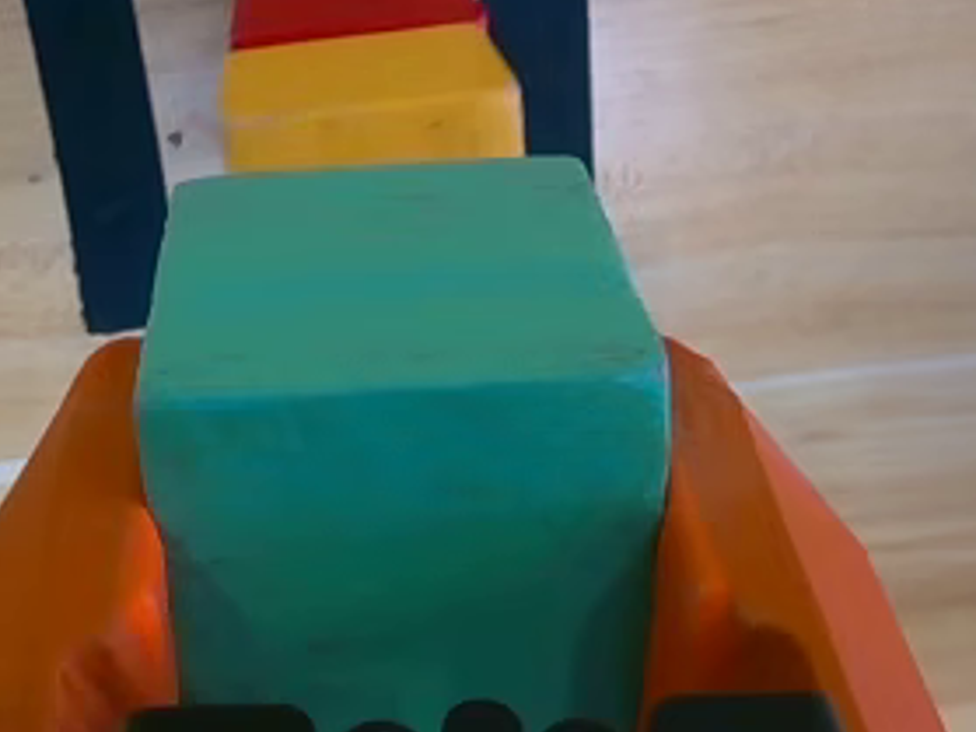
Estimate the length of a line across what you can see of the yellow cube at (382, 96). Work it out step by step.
Physical span ~ 3.9 cm
Edges: (222, 106), (515, 89)
Span in pixels = sqrt((515 - 222)**2 + (106 - 89)**2) = 293 px
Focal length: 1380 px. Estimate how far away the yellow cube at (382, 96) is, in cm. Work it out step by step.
Distance from the camera = focal length * physical span / span in pixels = 1380 * 3.9 / 293 = 18.4 cm
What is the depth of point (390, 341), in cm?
11.6
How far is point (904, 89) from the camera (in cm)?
25.7
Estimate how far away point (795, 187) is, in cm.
26.5
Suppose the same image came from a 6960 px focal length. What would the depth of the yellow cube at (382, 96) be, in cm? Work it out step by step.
Distance from the camera = focal length * physical span / span in pixels = 6960 * 3.9 / 293 = 92.6 cm
